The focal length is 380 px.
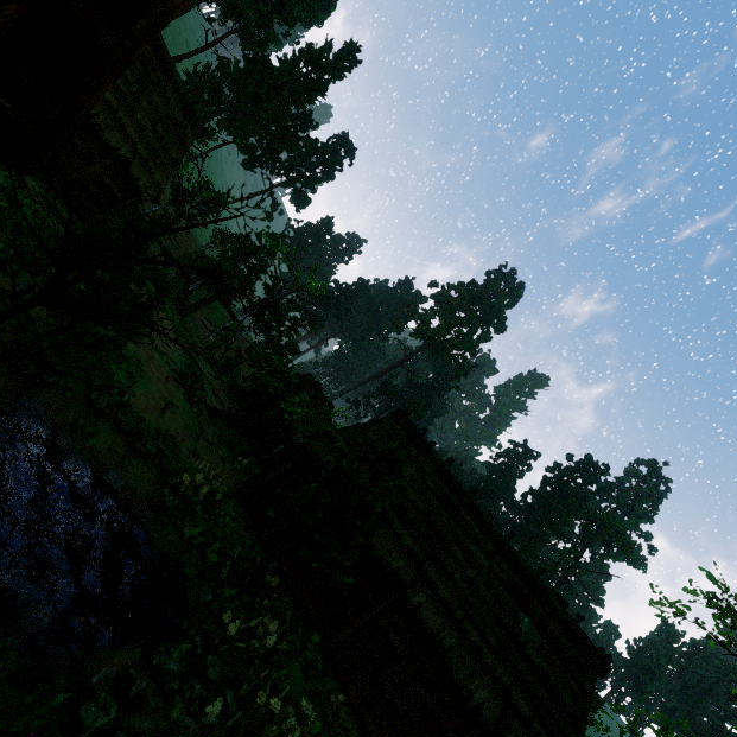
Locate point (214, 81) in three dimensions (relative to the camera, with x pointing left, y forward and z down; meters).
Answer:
(19.43, 48.21, -36.33)

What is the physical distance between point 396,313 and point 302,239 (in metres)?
23.9

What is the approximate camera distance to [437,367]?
78084 mm

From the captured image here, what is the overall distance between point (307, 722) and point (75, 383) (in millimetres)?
9479

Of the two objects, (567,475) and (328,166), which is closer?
(328,166)

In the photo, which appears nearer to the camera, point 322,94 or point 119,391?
point 119,391

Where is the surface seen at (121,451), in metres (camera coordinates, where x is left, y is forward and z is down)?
(6.51, 10.04, 2.19)

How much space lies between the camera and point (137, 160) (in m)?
17.9

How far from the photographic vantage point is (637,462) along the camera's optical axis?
75.9 metres

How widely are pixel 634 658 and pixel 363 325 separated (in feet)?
273

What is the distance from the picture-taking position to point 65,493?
823 cm

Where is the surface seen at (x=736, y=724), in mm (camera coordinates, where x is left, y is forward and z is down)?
(-67490, 69093, 65171)

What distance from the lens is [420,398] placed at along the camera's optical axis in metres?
74.3

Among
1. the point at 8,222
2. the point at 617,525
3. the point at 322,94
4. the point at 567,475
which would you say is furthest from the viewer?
the point at 567,475

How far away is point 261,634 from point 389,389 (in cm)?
6301

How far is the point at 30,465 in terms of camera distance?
7.78 metres

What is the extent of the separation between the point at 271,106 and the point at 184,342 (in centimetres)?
4238

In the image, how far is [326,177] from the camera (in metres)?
65.5

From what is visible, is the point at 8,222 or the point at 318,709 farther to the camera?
the point at 8,222

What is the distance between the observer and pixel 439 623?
459 inches

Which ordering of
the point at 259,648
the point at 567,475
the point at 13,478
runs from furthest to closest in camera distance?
the point at 567,475 > the point at 259,648 > the point at 13,478

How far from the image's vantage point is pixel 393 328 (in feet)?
232

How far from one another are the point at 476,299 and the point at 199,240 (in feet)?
168
